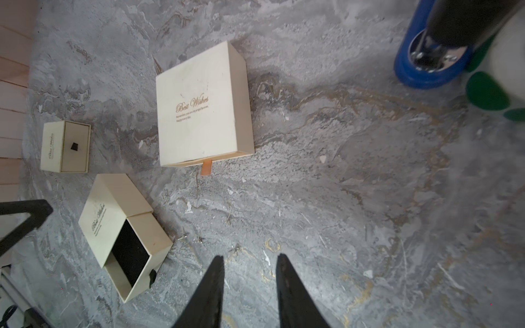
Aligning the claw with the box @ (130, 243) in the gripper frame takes 15.5 cm to the left and 10.2 cm down.
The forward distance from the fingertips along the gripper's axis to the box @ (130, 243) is 10.1 cm.
